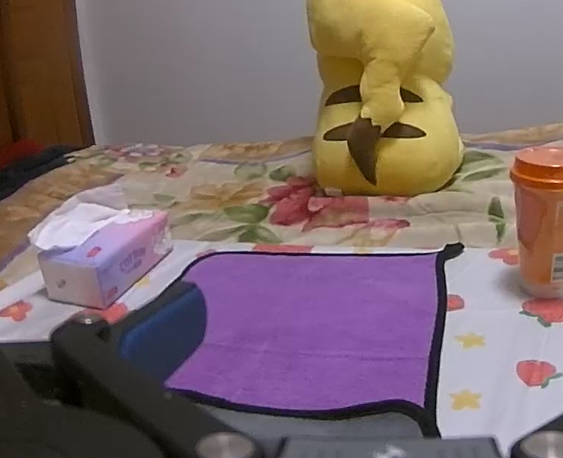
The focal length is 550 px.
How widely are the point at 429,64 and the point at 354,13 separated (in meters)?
0.16

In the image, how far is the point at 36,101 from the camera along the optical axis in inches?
72.35

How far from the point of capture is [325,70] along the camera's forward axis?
2.855 ft

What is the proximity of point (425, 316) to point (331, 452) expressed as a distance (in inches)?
17.54

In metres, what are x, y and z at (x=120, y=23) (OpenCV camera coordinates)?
(-0.646, -0.758, 1.970)

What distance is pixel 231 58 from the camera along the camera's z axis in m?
1.89

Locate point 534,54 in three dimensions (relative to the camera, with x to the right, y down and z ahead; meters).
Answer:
(0.805, -0.556, 1.578)

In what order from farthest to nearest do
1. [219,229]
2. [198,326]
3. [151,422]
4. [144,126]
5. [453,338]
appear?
[144,126]
[219,229]
[453,338]
[198,326]
[151,422]

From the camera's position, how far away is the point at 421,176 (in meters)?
0.81

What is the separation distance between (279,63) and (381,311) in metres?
1.49

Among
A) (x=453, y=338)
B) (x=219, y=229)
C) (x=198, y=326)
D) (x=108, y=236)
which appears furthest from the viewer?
(x=219, y=229)

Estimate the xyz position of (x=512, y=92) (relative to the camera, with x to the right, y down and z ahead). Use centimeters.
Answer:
(74.7, -44.0, 165.0)

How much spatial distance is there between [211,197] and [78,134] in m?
1.34

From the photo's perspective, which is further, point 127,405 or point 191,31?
point 191,31

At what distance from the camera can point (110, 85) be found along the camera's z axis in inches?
82.19

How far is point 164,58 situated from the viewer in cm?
197.2

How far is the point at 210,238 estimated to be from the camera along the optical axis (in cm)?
78.9

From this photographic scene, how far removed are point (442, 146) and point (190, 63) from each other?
1358 mm

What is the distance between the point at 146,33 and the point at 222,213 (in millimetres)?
1358

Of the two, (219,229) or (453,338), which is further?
(219,229)

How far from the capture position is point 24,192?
944 mm

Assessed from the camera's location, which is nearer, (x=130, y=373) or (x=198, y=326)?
(x=130, y=373)

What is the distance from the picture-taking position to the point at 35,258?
2.425ft
